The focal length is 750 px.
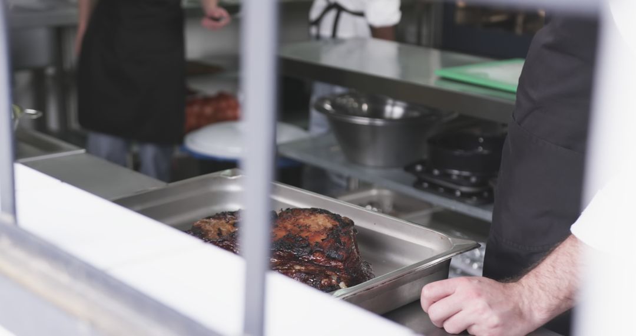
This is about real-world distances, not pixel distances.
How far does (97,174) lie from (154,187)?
10.7 inches

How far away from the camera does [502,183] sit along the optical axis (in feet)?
5.11

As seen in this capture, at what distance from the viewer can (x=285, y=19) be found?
210 inches

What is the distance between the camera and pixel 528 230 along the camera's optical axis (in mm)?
1501

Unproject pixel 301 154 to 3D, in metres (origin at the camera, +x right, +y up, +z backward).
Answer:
(-0.06, 0.05, -2.86)

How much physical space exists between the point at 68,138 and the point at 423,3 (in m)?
3.02

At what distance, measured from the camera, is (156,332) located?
0.76 m

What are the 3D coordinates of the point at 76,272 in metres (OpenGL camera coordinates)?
(-0.29, -0.12, -0.89)

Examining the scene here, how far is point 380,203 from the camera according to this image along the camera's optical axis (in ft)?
7.55

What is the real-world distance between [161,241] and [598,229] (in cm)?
56

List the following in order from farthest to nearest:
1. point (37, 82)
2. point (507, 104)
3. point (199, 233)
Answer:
point (37, 82) → point (507, 104) → point (199, 233)

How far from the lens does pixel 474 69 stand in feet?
8.49

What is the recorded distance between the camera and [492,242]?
5.09 feet

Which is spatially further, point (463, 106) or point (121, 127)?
point (121, 127)

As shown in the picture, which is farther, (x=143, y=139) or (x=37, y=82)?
(x=37, y=82)

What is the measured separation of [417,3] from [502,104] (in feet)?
13.1

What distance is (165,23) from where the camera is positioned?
3.04 metres

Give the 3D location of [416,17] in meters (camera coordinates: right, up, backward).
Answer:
(0.80, 1.22, -6.10)

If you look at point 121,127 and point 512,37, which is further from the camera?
point 512,37

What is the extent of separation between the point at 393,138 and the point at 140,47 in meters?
1.15

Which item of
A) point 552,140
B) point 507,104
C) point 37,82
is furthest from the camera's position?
point 37,82

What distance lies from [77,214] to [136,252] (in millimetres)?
174

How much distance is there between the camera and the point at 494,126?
10.5 feet
